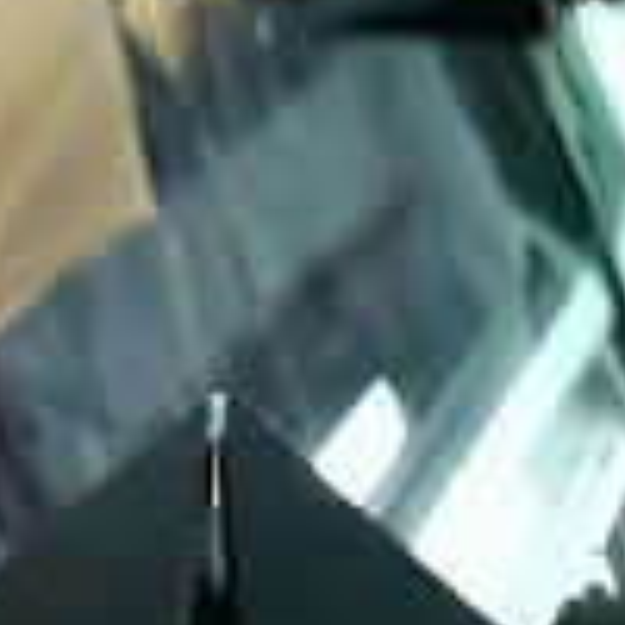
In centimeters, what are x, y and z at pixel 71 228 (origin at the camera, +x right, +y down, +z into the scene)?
(-8.9, -3.1, 54.9)

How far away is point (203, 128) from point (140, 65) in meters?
0.047

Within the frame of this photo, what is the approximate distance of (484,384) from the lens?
843 millimetres

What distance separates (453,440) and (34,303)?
0.332m

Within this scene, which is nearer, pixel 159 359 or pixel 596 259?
pixel 159 359

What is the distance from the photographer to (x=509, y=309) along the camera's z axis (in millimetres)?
884

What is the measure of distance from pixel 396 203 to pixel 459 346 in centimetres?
9.5

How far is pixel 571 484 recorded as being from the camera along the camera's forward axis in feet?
3.009

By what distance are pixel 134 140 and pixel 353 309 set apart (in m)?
0.180

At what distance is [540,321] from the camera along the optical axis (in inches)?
36.04

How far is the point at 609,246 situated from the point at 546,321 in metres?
0.108

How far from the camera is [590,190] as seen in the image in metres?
0.987

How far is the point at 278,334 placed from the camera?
66.9 cm

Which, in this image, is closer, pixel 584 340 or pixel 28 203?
pixel 28 203

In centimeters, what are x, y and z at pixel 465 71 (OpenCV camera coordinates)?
(8.8, -13.8, 86.2)

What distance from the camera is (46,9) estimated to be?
1.790ft

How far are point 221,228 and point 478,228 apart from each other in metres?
0.259

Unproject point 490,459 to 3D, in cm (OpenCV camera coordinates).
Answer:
(9.6, 7.9, 82.8)

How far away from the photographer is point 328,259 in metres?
0.712

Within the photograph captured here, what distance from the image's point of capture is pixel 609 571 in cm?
90.6

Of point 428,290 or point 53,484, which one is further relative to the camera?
point 428,290
